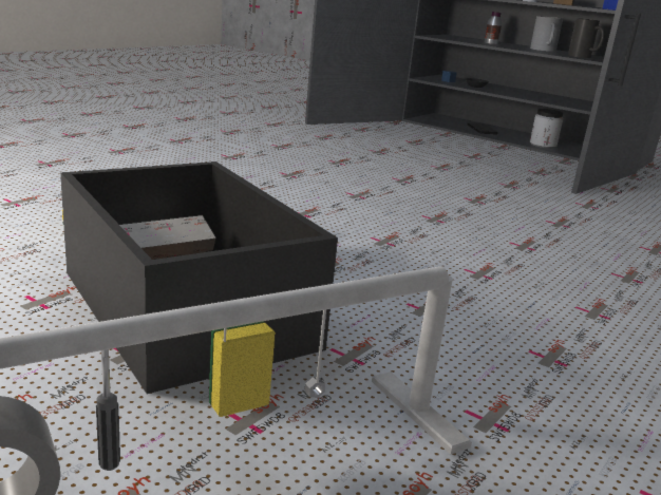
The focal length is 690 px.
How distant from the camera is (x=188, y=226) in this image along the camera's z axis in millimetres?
1090

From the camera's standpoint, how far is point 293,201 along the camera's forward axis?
157.8 cm

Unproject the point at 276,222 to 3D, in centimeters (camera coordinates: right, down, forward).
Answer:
(-8.0, -3.7, 101.3)

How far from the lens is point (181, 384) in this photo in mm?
851

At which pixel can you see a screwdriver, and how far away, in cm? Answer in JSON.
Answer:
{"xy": [108, 421], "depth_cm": 61.2}

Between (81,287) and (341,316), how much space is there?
1.307 feet

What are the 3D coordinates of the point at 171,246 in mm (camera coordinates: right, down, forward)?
(-243, -2, 1051)

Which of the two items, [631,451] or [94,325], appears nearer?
[94,325]

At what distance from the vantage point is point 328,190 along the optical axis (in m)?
1.680

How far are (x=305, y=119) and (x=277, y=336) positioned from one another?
1.548 metres

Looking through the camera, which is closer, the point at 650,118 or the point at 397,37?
the point at 650,118

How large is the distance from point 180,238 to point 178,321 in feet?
1.540

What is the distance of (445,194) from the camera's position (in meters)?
1.739

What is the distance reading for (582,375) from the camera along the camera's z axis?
3.194ft

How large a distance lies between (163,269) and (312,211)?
76.4 cm

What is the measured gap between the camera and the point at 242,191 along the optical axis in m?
1.094

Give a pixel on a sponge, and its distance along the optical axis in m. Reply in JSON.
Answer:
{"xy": [241, 367], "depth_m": 0.677}

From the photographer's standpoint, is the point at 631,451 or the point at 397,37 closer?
the point at 631,451

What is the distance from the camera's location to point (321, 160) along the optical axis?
193.4 cm
